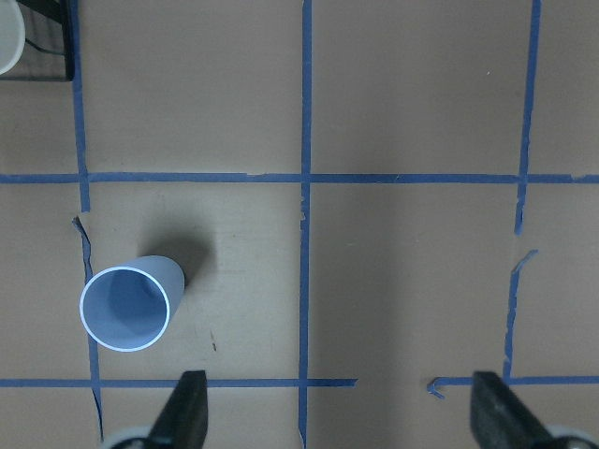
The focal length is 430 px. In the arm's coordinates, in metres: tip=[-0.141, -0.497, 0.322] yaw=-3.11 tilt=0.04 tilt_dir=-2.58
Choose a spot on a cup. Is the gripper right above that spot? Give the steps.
Cup: pixel (124, 310)
Spot straight below the gripper: (306, 250)
Error right in the picture: about -0.188 m
Error up in the picture: about -0.051 m
Picture right, in the arm's axes = (cos(yaw), sin(yaw)) = (cos(-3.11), sin(-3.11)) = (-1.000, -0.032)
Picture up, in the arm's axes = (-sin(yaw), cos(yaw)) = (0.032, -1.000)
Move = error right * picture right + error up * picture up = -0.188 * (-1.000, -0.032) + (-0.051) * (0.032, -1.000) = (0.186, 0.057) m
Target = tip + move = (-0.141, -0.497) + (0.186, 0.057) = (0.045, -0.440) m
Distance to move = sqrt(0.186^2 + 0.057^2) = 0.195 m
Lined up (within 0.02 m)? 0.195 >= 0.02, so no
